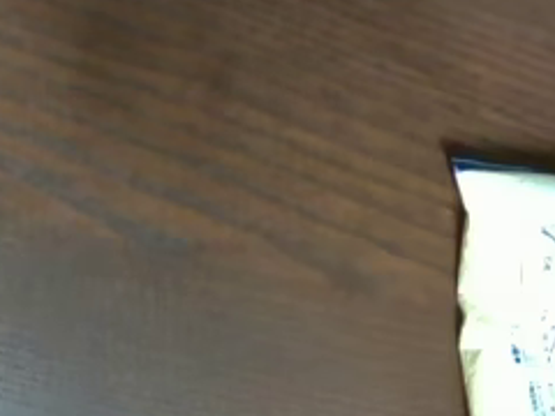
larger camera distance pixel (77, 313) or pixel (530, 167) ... Pixel (530, 167).
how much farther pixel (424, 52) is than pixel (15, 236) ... 1.8 inches.
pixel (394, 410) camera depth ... 12.7 inches.
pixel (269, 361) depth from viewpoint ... 12.2 inches.
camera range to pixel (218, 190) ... 12.0 inches.
